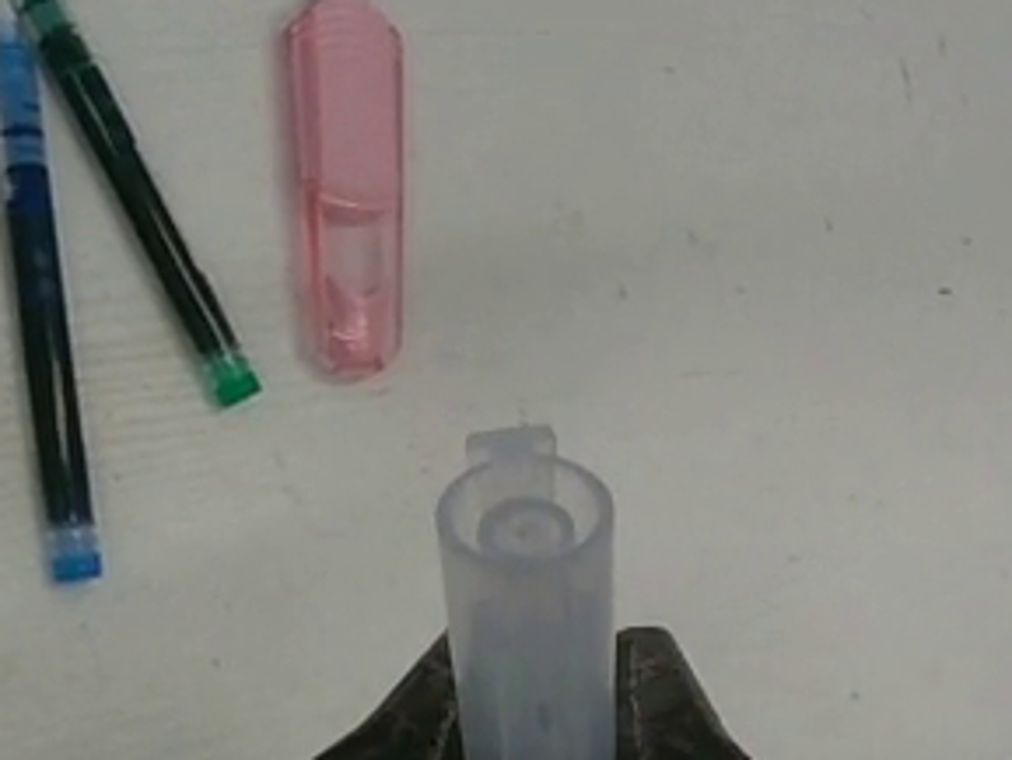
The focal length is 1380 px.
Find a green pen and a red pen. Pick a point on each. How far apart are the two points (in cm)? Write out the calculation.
Green pen: at (85, 92), depth ≈ 28.5 cm
Red pen: at (348, 127), depth ≈ 31.4 cm
Gap across the image ≈ 5.0 cm
Depth gap = 31.4 − 28.5 = 2.9 cm
Distance = √(gap across the image² + depth gap²) = √(5.0² + 2.9²) = 5.8 cm
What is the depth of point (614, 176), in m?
0.370
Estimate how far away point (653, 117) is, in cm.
38.0
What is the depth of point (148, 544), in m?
0.292
